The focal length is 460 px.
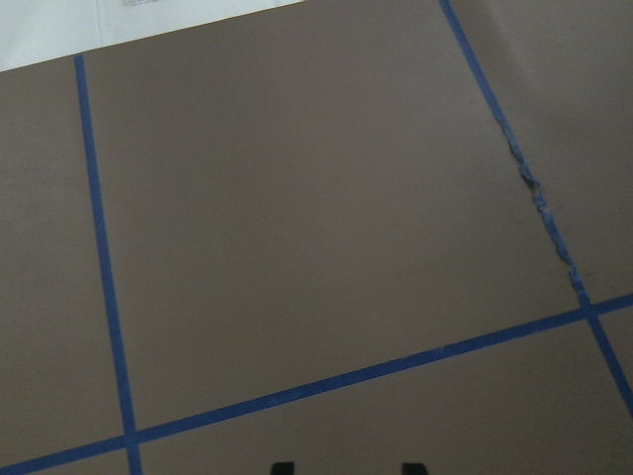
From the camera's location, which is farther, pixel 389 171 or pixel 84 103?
pixel 84 103

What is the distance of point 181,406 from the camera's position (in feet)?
1.255

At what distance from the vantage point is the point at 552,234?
420 millimetres

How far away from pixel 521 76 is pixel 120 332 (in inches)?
18.14

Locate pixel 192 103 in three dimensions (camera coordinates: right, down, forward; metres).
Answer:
(-0.127, -0.140, 0.470)

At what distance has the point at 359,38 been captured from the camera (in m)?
0.490

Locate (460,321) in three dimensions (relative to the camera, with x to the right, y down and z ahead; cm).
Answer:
(12.4, 7.0, 39.8)

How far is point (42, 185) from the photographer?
0.446 meters

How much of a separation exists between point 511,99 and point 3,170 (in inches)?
20.11

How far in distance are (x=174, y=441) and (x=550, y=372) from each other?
0.316 meters

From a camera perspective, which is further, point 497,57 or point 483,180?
point 497,57

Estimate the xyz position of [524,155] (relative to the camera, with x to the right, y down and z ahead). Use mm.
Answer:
(200, -81, 444)

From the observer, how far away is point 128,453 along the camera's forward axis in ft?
1.222

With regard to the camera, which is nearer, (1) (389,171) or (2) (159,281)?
(2) (159,281)

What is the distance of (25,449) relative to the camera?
0.375 m

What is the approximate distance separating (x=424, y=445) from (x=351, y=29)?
41.4cm

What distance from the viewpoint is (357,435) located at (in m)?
0.373

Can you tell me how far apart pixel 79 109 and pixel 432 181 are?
0.363 metres

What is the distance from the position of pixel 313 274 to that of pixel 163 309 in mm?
136

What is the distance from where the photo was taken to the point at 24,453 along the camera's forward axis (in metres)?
0.374

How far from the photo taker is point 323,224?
0.428 meters
